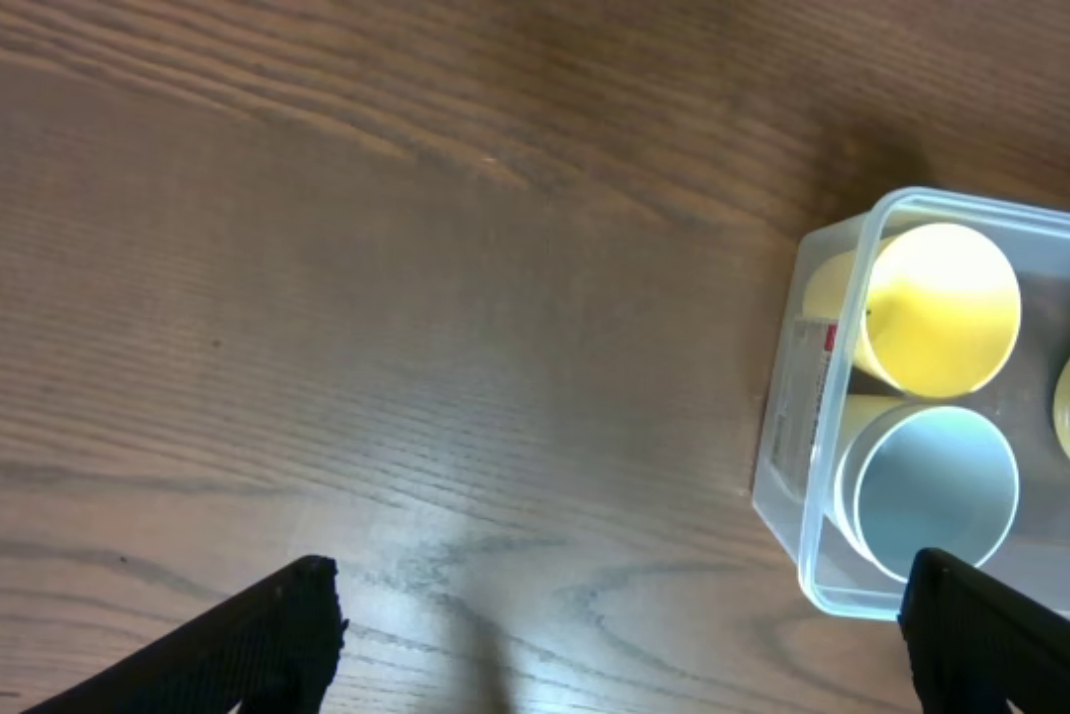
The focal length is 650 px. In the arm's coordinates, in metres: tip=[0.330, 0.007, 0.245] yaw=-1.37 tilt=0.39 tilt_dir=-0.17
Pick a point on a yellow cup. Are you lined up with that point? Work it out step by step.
Yellow cup: at (936, 338)
Where the gripper would land: (534, 376)
Gap right in the image ≈ 0.195 m
Gap up in the image ≈ 0.026 m
Image right, in the arm's axes = (cos(yaw), sin(yaw)) = (cos(-1.37), sin(-1.37)) = (0.199, -0.980)
Image up, in the arm's axes = (-sin(yaw), cos(yaw)) = (0.980, 0.199)
Move = gap right × image right + gap up × image up = 0.195 × (0.199, -0.980) + 0.026 × (0.980, 0.199) = (0.064, -0.186) m
Goal = tip + move = (0.330, 0.007) + (0.064, -0.186) = (0.394, -0.179) m
Length of the move = √(0.064² + (-0.186)²) = 0.197 m
Lined up (within 0.02 m)? 0.197 ≥ 0.02, so no
